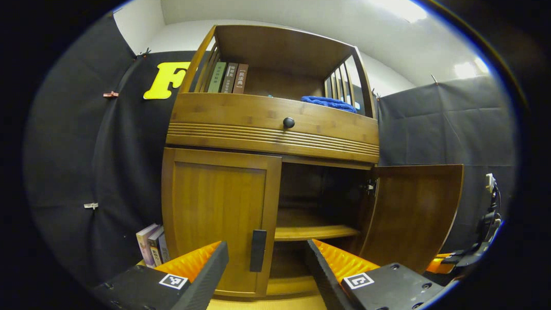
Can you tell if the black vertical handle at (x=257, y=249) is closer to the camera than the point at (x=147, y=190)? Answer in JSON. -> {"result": true}
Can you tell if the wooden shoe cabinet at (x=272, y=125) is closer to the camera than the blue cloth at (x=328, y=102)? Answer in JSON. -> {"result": true}
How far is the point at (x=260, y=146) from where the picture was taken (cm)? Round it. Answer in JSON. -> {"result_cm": 37}
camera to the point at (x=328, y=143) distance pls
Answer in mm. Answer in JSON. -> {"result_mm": 399}
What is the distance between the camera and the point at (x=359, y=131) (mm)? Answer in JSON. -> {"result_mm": 420}
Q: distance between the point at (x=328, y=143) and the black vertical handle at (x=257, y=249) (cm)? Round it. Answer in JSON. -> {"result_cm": 34}
